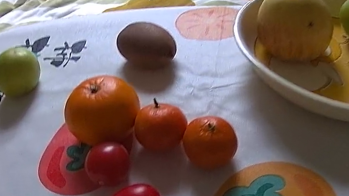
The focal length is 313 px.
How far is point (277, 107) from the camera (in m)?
0.24
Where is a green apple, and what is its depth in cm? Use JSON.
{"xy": [15, 71], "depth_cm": 28.8}
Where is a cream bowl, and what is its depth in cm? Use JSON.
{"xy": [332, 111], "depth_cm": 19.5}
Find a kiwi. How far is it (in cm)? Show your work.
Pixel: (147, 44)
Opposite edges: (131, 64), (162, 27)
Size in the image = √((162 - 131)² + (64 - 27)²) = 48 px
True size ≈ 4.7 cm
Depth = focal length · true size / size in the image = 313 · 4.7 / 48 = 30.6 cm
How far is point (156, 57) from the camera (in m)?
0.28
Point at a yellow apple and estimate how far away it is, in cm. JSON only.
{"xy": [295, 23], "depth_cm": 22.4}
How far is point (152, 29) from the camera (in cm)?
28.4
